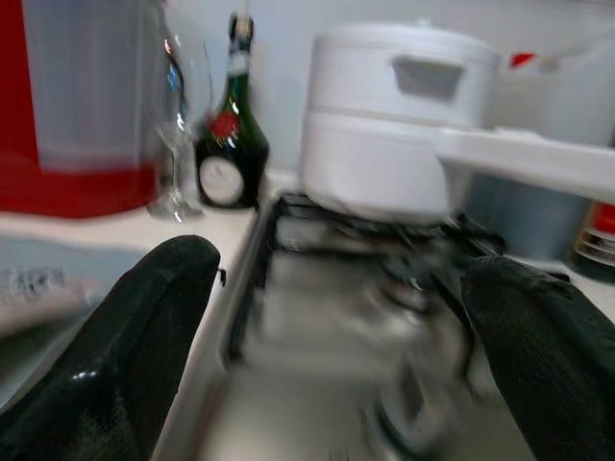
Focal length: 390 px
How far off is the spot at (x=246, y=175) from whoever took this picture? Answer in m. Leave out the unit.
=> 0.496
Not the pixel distance, the real one: how far is the spot at (x=246, y=175) from the spot at (x=191, y=165)? Answer in m. Leave out the unit.
=> 0.068
How far is the spot at (x=407, y=97) from me, looking through this camera? Answer in m. Leave out the unit.
=> 0.339
